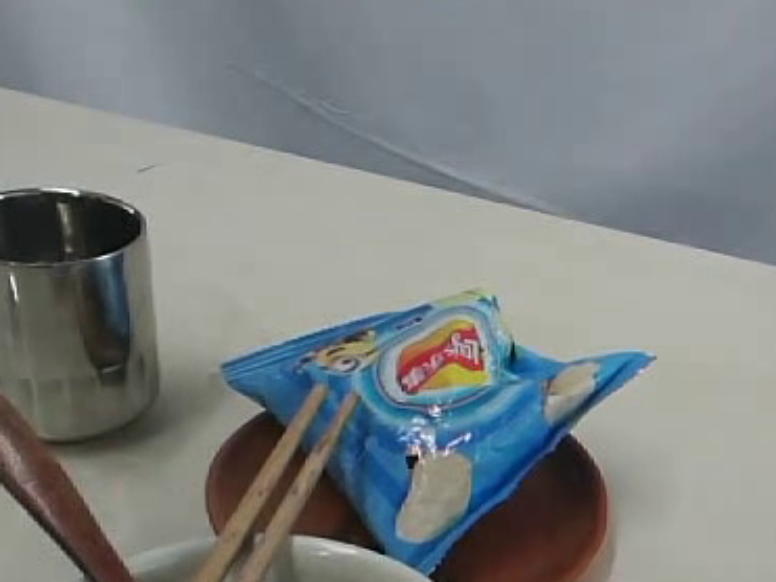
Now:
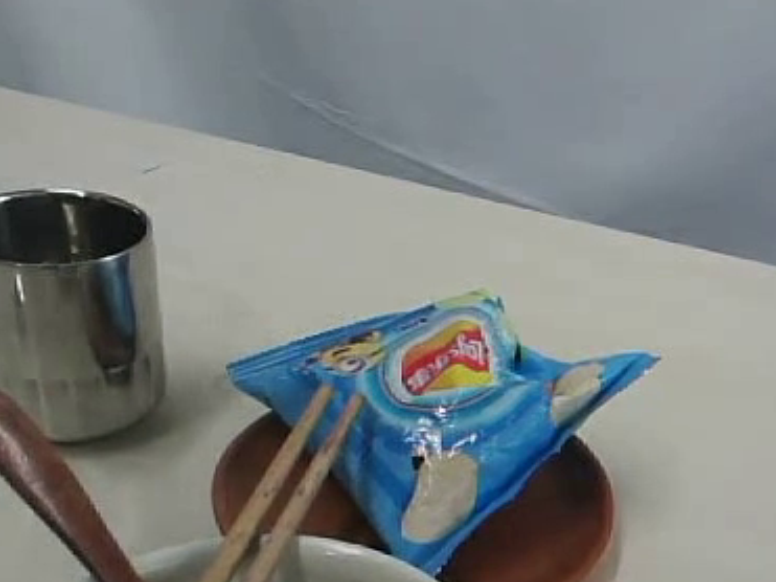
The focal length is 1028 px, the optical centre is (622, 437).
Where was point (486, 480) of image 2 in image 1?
[480, 479]
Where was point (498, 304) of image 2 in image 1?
[494, 303]
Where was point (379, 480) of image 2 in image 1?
[373, 479]
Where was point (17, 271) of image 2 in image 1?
[11, 270]
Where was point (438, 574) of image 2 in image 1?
[432, 574]
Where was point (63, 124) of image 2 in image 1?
[59, 123]
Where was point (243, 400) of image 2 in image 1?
[237, 400]
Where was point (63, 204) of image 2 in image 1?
[58, 203]
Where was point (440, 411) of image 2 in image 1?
[434, 410]
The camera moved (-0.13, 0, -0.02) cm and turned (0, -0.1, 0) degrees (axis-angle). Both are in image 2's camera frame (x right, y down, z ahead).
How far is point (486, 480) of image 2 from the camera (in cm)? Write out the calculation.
In image 1: (480, 479)
Lens distortion: small
With the camera's turn undone = (480, 479) rotated by (0, 0.1, 0) degrees = (482, 479)
Shift in x = 482 - 486 = -4 px, too small to triangulate
Estimated depth ≈ 37.3 cm
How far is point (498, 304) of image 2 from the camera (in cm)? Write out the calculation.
In image 1: (494, 303)
Lens distortion: small
With the camera's turn undone = (494, 303) rotated by (0, 0.1, 0) degrees = (496, 303)
Shift in x = 496 - 498 = -2 px, too small to triangulate
Estimated depth ≈ 42.2 cm
